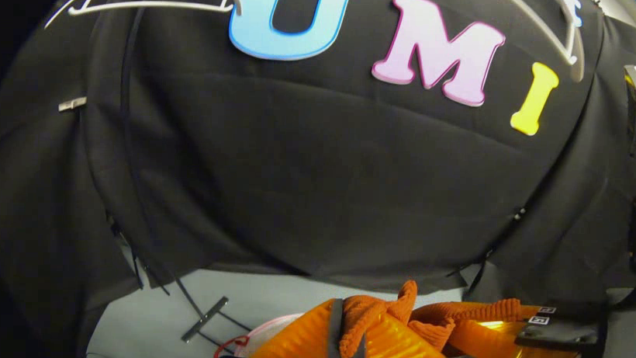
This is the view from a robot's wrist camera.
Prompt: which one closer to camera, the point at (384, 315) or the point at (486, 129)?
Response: the point at (384, 315)

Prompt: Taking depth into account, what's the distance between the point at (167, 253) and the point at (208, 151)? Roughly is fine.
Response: 66 cm

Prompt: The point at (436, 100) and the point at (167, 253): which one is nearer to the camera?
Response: the point at (436, 100)

